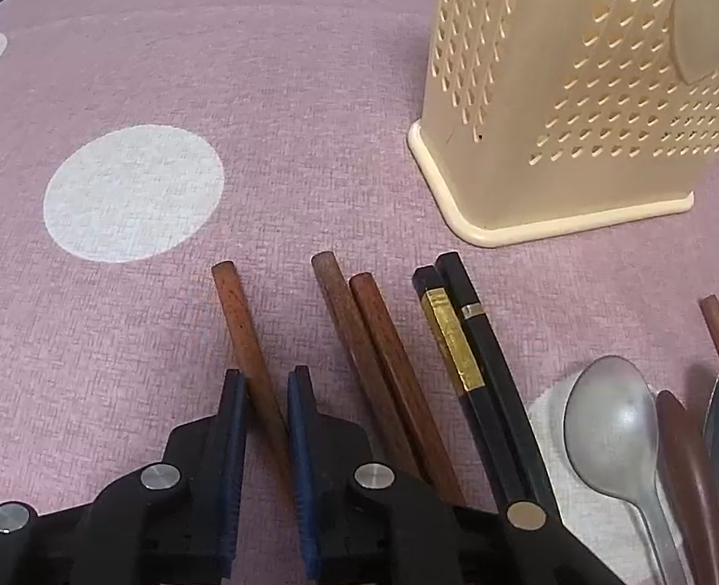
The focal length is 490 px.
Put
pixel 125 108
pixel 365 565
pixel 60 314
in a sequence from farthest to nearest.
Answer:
pixel 125 108 → pixel 60 314 → pixel 365 565

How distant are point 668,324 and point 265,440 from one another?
5.64 inches

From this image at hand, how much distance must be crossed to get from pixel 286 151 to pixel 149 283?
2.82 inches

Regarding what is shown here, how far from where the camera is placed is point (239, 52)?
0.688ft

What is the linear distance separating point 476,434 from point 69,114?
0.205 m

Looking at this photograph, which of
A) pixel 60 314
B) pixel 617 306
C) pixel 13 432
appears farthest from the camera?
pixel 617 306

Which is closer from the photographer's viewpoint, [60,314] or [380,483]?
[380,483]

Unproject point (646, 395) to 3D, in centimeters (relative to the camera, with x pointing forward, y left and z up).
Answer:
(12.7, -8.7, -3.1)

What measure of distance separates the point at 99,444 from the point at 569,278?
0.508ft

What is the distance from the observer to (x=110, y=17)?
8.95 inches

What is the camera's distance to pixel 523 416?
127 mm

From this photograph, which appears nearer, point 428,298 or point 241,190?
point 428,298

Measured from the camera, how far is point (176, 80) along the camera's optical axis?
19.5 centimetres

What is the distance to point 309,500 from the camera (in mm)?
76

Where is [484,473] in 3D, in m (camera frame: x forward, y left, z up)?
(0.123, -0.035, -0.048)

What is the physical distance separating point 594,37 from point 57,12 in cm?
30.7

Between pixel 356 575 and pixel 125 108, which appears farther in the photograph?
pixel 125 108

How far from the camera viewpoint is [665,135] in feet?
0.456

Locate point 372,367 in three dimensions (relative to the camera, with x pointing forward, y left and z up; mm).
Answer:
(130, -4, -20)

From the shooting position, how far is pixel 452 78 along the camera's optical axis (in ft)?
0.465

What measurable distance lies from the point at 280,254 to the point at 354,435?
7.4cm

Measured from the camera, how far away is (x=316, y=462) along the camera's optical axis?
85 millimetres

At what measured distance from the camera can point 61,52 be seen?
20.6 centimetres
